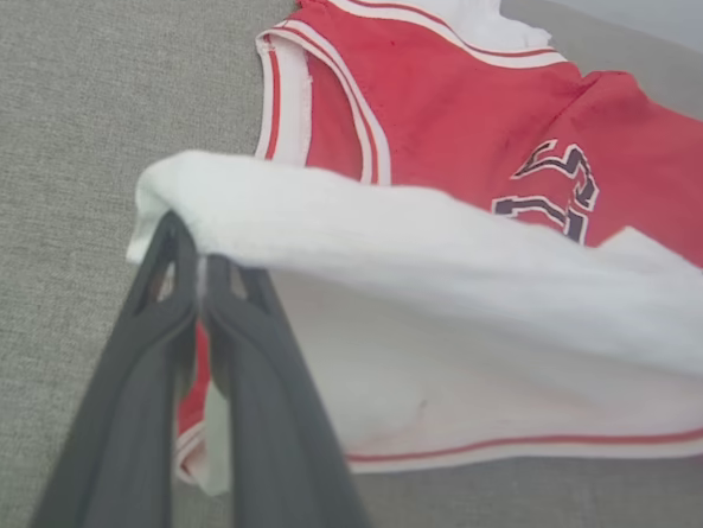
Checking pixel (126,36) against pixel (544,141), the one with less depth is pixel (126,36).
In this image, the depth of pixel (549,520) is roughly 23.6 centimeters.
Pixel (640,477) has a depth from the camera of 26.3 centimeters.
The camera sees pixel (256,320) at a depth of 7.7 centimeters.
